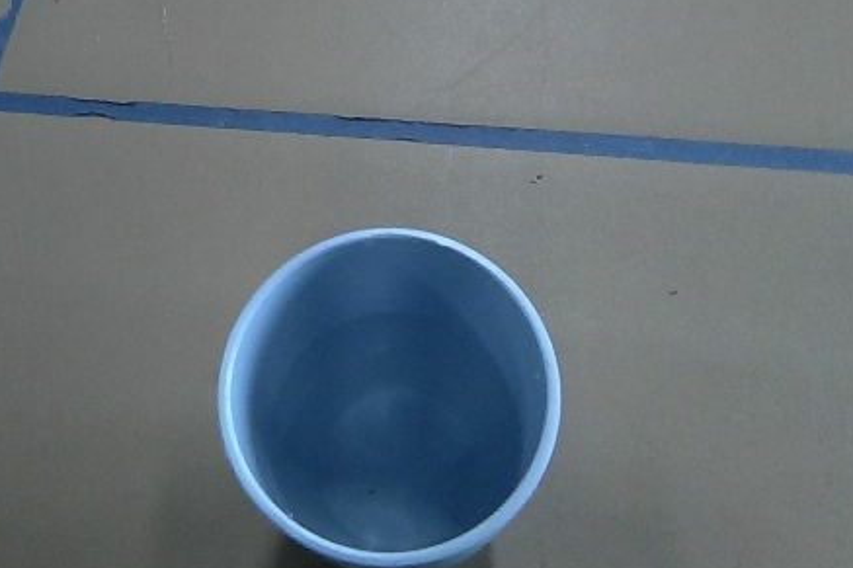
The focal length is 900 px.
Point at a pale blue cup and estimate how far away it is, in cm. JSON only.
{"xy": [387, 397], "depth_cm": 29.2}
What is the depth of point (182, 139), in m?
0.370
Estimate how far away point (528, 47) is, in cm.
37.8
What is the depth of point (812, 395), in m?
0.299
